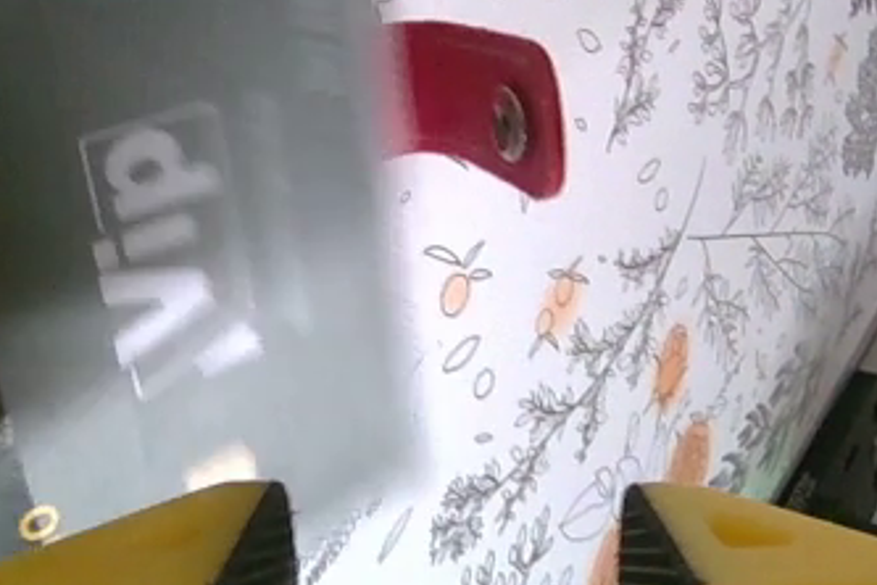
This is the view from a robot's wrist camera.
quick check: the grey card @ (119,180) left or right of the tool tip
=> Left.
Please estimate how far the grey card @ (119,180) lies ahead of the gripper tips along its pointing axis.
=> 3.0 centimetres.
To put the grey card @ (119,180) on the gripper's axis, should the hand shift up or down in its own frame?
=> Up.
